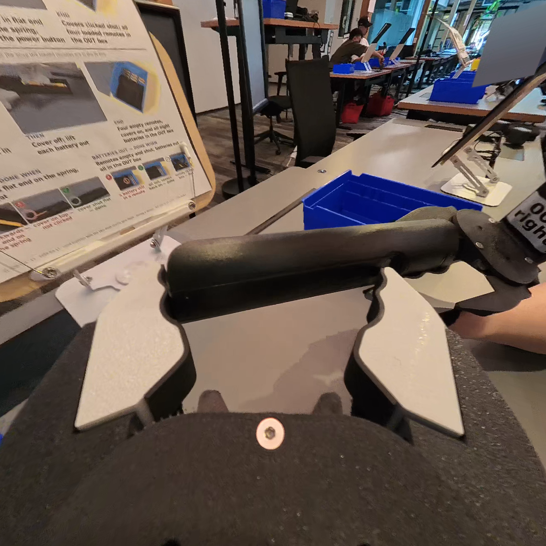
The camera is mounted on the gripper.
> Can you tell how much farther the camera is from the blue bin at pixel (369, 201) than from the remote at pixel (295, 260), in inches?
17.9
> Depth estimate for the grey table at pixel (384, 156), please. Give it in inches.
40.2
> What's the camera depth reading for the instruction sheet at pixel (88, 124), in inches?
10.5
